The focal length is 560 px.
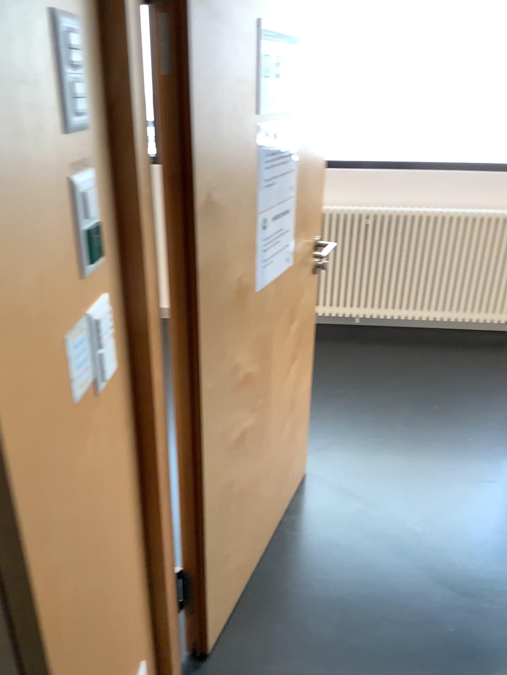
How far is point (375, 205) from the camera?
355cm

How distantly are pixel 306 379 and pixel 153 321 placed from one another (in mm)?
1149

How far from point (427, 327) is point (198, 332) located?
9.40ft

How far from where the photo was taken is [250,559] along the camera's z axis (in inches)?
76.0

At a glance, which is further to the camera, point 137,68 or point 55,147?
point 137,68

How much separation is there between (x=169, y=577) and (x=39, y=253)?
990 millimetres

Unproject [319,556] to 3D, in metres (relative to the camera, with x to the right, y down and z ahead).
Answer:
(0.24, 0.82, 2.02)

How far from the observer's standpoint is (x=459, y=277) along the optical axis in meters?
3.65

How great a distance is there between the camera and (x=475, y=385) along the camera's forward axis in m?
3.19

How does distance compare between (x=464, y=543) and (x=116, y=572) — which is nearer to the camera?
(x=116, y=572)

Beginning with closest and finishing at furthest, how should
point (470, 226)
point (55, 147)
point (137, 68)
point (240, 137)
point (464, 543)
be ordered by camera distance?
point (55, 147) → point (137, 68) → point (240, 137) → point (464, 543) → point (470, 226)

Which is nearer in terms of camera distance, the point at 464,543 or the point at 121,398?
the point at 121,398

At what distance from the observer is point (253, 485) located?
1.82 metres

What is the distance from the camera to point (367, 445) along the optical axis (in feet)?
8.66

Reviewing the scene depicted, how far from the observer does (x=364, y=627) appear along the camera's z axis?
69.1 inches

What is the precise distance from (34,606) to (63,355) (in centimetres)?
33

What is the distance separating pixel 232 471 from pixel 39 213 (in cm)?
110

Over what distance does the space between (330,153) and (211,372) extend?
974 millimetres

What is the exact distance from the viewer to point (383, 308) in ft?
12.5

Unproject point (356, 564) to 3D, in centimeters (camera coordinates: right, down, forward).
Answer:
(37, 83, 199)

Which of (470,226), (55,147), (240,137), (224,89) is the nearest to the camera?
(55,147)

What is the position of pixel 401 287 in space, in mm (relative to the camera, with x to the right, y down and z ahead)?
(989, -284, 3727)

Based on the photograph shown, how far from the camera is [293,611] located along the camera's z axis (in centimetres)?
181
